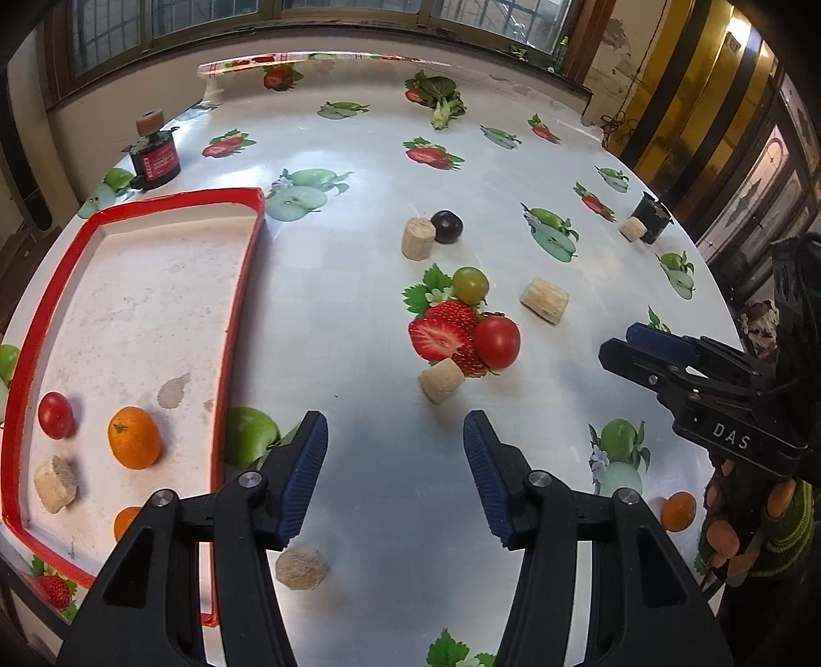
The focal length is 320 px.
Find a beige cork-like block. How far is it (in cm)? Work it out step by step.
Position in the image: (420, 232)
Endpoints: (402, 235), (433, 242)
Apparent size = sqrt((433 - 402)^2 + (242 - 235)^2) = 32 px
Real size ≈ 2.3 cm
Depth = focal length * real size / apparent size = 320 * 2.3 / 32 = 23.0 cm
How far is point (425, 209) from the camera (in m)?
0.28
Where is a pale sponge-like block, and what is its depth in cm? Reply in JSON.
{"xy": [543, 297], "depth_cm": 22.2}
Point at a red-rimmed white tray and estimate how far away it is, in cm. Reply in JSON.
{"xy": [138, 311], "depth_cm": 18.0}
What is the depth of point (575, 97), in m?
0.92
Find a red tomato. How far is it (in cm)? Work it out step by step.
Position in the image: (497, 339)
Endpoints: (497, 315), (497, 369)
Apparent size = 369 - 315 = 54 px
Real size ≈ 3.5 cm
Depth = focal length * real size / apparent size = 320 * 3.5 / 54 = 20.7 cm
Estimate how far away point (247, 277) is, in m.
0.20
